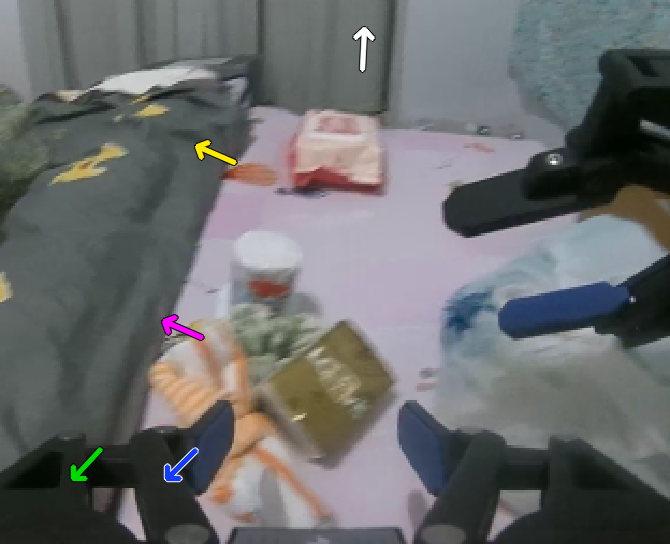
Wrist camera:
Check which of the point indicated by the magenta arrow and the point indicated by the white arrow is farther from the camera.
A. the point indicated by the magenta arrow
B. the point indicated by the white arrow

B

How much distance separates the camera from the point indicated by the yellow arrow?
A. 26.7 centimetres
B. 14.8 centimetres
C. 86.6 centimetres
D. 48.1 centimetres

D

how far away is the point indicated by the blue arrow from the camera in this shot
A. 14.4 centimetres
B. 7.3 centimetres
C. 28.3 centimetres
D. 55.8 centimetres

B

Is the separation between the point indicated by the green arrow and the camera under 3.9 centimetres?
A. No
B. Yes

A

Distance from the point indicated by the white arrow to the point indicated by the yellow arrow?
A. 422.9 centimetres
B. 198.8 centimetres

B

